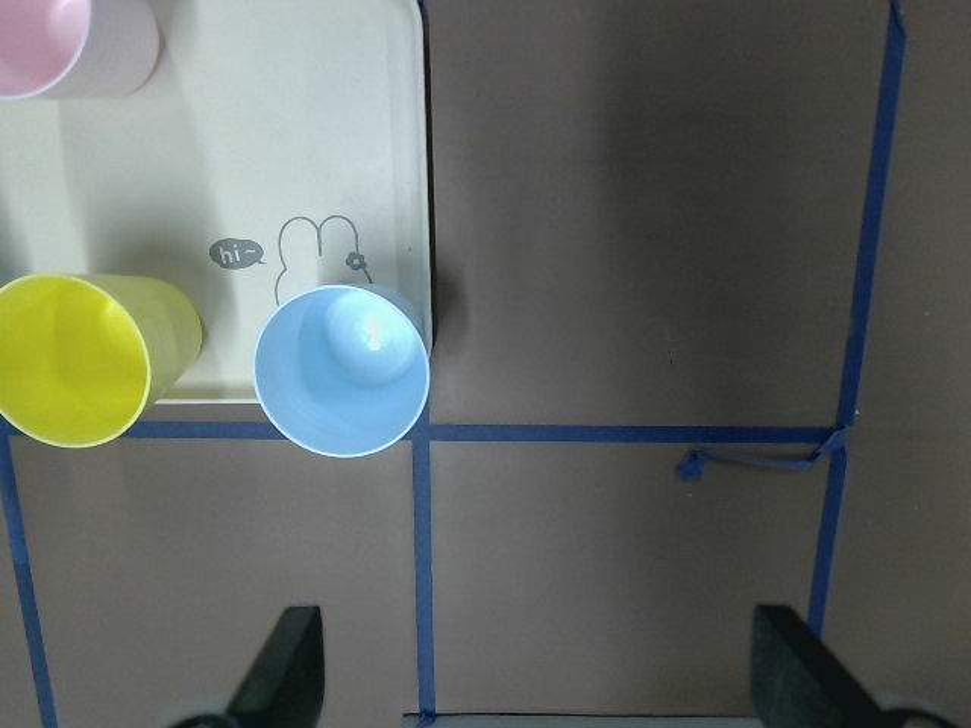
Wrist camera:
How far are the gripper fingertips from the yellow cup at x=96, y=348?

That's about 0.301 metres.

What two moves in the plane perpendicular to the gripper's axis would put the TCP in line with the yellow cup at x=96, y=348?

Go 0.216 metres left and 0.044 metres up.

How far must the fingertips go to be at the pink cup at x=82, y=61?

Roughly 0.273 metres.

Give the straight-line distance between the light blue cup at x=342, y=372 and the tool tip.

0.245 metres in a straight line.

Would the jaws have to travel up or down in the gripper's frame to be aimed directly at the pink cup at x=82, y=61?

It's up.

